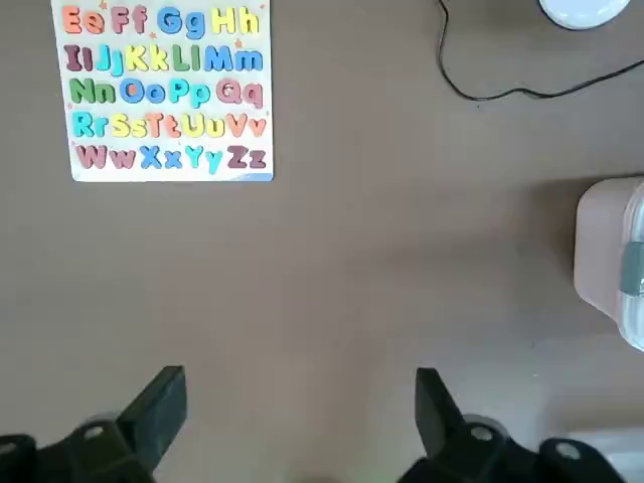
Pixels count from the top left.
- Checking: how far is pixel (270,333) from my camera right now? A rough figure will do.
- Pixel (270,333) lies at roughly 64 cm from the camera.
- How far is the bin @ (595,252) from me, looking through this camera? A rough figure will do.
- By my estimate, the bin @ (595,252) is 53 cm from the camera.
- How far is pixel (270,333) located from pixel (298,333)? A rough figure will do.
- Between pixel (270,333) and pixel (298,333), the distance is 5 cm.
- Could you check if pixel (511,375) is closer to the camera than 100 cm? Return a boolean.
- True
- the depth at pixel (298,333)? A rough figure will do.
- Pixel (298,333) is at a depth of 64 cm.
